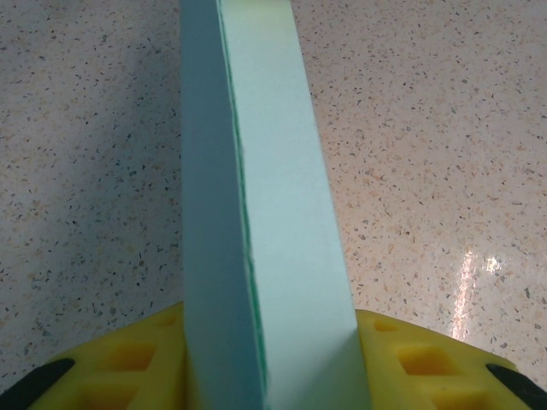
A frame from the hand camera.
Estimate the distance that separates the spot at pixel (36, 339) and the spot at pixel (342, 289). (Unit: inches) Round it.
7 in
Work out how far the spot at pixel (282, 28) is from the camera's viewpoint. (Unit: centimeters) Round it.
10 cm
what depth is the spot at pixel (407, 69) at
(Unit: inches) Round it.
9 in
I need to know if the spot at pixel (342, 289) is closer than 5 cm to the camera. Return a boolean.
false
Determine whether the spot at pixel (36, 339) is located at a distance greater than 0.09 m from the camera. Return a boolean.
true
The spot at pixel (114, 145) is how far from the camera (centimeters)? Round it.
22 cm
